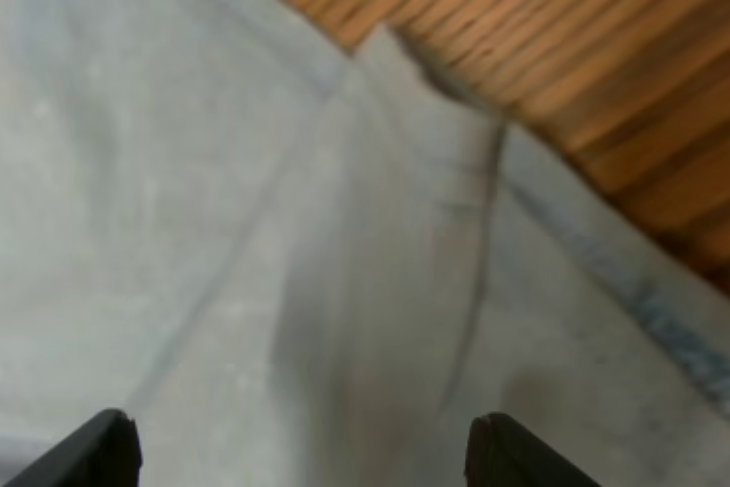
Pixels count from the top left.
to reach the cloth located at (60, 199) do the jaws go right?
A. Yes
B. No
B
Tell me the distance between the camera and the cloth.
A. 174 mm
B. 112 mm
A
